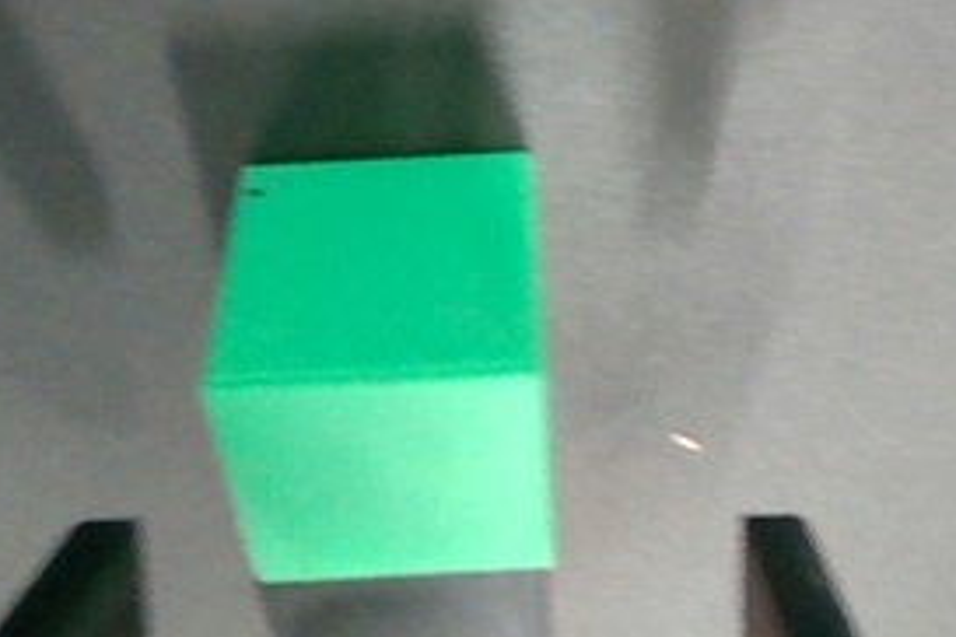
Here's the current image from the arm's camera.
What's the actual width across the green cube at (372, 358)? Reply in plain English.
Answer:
Roughly 0.033 meters.
